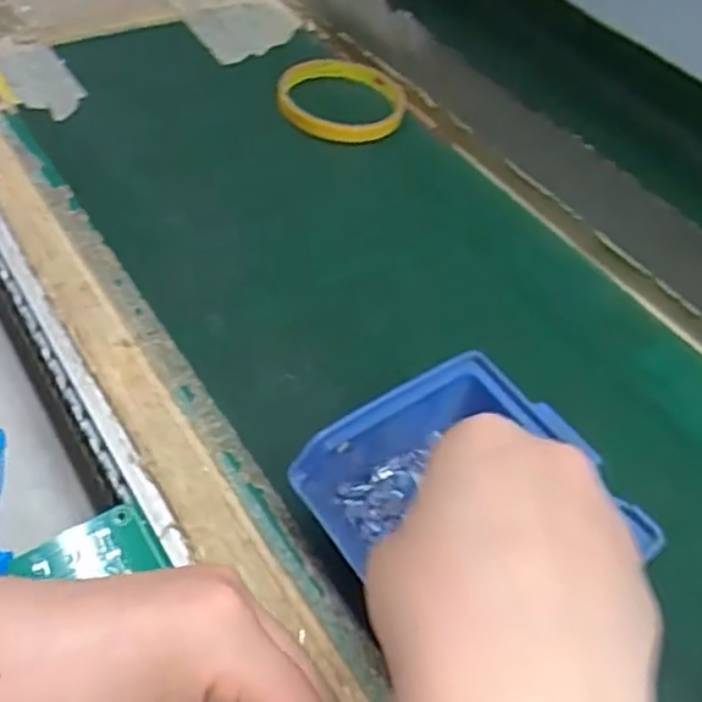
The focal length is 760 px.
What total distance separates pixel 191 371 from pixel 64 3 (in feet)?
1.167

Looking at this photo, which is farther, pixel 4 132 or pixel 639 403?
pixel 4 132

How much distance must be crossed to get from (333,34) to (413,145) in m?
0.132

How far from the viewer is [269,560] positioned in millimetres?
295

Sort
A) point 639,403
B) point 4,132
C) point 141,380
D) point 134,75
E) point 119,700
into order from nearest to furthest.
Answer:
1. point 119,700
2. point 141,380
3. point 639,403
4. point 4,132
5. point 134,75

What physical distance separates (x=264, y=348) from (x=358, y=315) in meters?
0.057

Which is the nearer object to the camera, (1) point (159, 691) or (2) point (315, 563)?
(1) point (159, 691)

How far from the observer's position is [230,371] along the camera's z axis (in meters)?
0.351

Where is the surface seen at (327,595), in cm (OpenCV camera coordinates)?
(-0.9, 9.0, 28.8)

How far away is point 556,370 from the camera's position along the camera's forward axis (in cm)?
38.6

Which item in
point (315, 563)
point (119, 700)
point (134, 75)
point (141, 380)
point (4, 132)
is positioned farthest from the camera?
point (134, 75)

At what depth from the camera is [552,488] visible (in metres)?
0.205

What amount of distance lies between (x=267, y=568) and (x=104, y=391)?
0.356 feet

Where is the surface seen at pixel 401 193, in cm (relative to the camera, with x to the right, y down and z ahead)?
(3.0, -9.5, 45.5)

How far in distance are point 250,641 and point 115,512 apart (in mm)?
132

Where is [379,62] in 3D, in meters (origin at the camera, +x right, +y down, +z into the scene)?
(0.019, -0.197, 0.509)

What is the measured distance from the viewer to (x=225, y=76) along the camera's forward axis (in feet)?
1.661

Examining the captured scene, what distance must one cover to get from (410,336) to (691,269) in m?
0.143

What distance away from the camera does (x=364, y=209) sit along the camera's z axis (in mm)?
448

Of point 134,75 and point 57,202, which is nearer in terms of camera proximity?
point 57,202

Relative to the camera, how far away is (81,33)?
0.513 metres

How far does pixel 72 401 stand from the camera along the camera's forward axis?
33.9 centimetres

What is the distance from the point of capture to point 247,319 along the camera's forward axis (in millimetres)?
375
